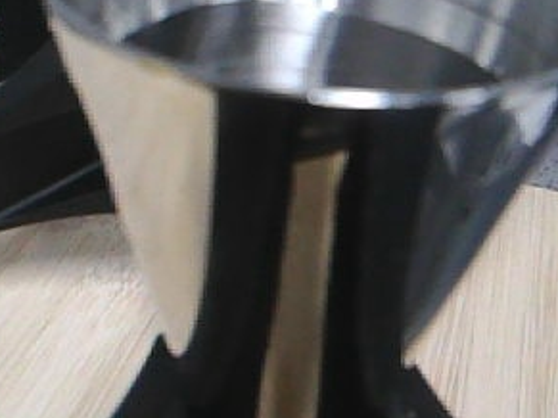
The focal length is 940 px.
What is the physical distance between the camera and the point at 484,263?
0.28 metres

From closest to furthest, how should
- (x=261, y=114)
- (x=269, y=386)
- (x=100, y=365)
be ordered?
(x=261, y=114) < (x=269, y=386) < (x=100, y=365)

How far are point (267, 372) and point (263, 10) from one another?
4.4cm

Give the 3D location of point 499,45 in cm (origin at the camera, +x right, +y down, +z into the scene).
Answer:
(2.4, -1.8, 10.1)

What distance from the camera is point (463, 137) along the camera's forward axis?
0.206 feet

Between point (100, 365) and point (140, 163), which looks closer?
point (140, 163)

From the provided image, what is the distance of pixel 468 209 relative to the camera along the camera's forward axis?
70 mm

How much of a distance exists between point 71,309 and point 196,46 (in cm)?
15.8

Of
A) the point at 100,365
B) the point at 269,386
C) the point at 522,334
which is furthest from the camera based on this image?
the point at 522,334

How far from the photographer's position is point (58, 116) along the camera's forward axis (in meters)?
0.22

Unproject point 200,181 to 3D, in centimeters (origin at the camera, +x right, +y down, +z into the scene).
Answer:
(-0.6, -0.2, 6.6)

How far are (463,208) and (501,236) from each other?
0.23 meters

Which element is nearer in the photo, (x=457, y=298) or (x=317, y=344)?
(x=317, y=344)

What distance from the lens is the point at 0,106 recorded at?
0.718 feet

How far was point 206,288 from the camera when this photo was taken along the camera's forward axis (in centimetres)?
7.4

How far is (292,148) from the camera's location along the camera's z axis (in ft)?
0.20

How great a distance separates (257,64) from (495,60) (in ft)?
0.09

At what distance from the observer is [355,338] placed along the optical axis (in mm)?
76

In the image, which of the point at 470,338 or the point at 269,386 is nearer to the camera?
the point at 269,386

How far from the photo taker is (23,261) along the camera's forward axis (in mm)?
261

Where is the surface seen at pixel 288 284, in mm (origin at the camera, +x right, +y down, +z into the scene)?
(1, 6, 71)

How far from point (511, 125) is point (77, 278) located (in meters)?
0.21

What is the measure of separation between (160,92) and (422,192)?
19mm
